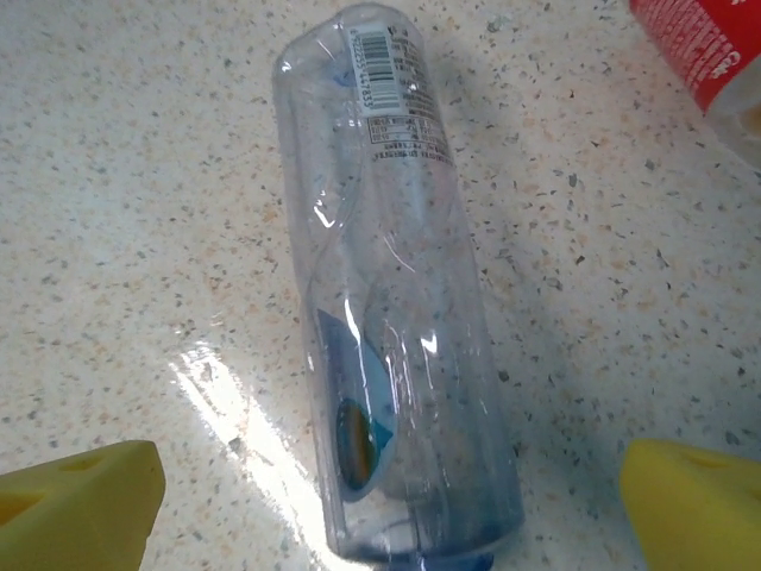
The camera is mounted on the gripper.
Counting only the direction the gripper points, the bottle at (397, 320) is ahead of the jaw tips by 44 mm.
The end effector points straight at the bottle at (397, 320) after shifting 3 mm right and 7 mm up.
